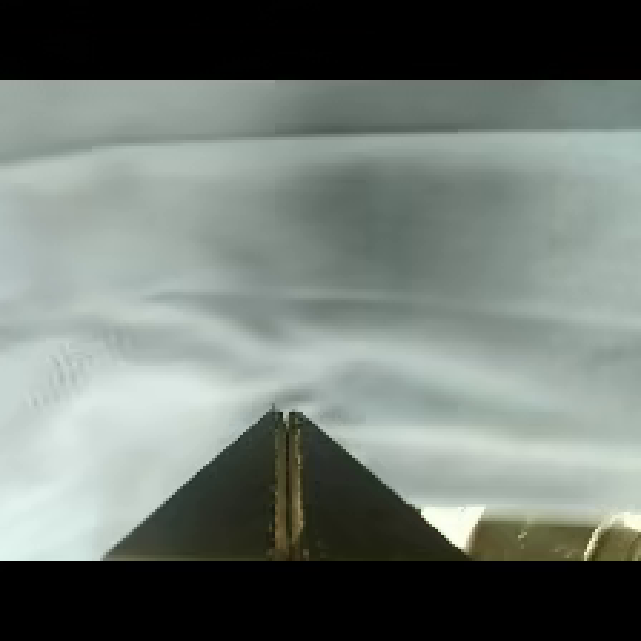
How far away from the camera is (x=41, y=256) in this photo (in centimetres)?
19.9

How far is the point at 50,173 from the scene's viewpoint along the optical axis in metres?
0.19

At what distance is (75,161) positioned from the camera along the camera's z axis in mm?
199

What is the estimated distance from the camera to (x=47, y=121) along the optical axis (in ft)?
0.62
